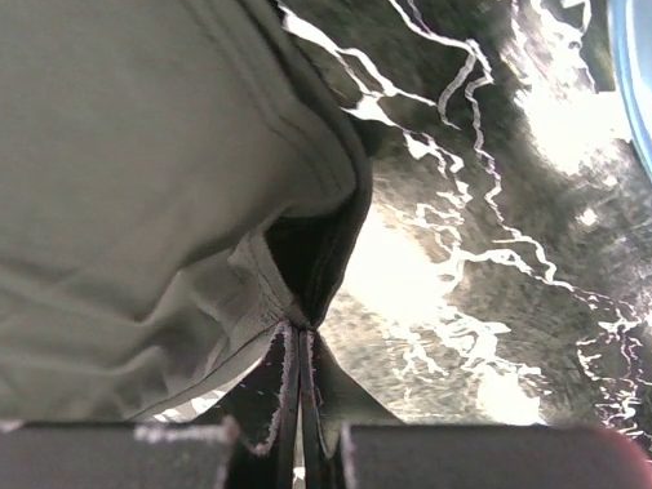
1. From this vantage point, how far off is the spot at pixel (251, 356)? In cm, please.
23.0 cm.
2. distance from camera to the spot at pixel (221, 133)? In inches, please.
7.3 in.
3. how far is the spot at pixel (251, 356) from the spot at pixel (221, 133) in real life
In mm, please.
103 mm.
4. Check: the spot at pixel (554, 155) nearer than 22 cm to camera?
Yes.
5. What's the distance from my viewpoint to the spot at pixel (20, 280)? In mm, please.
243 mm.
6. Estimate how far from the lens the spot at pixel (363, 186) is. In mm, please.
184 mm.
